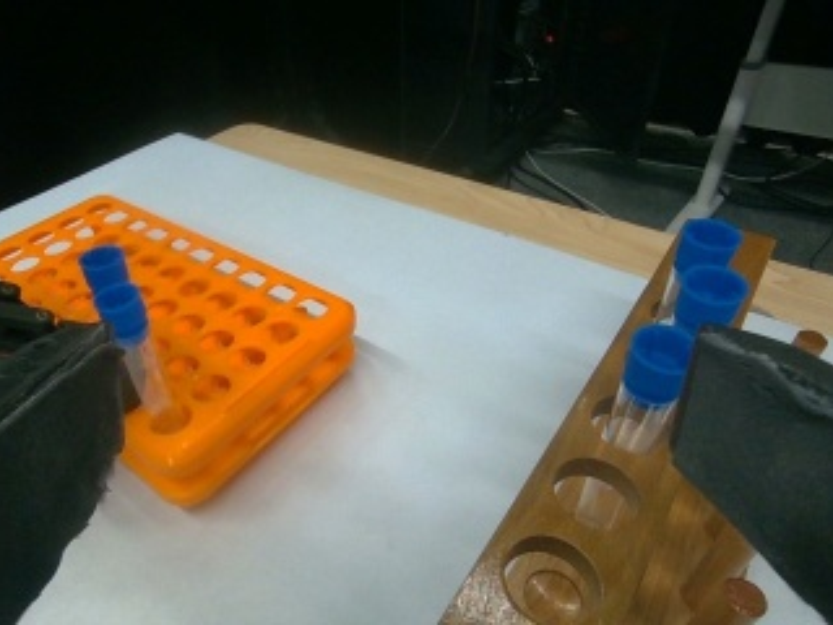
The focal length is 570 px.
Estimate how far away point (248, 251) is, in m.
0.428
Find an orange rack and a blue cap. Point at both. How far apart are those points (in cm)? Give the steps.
Orange rack: pixel (251, 332), depth ≈ 27.9 cm
Blue cap: pixel (657, 358), depth ≈ 14.4 cm
Offset in the image plane ≈ 12.4 cm
Depth offset = 27.9 - 14.4 = 13.5 cm
Total distance = √(offset in the image plane² + depth offset²) = √(12.4² + 13.5²) = 18.3 cm
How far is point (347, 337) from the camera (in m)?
0.288
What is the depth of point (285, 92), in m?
1.564
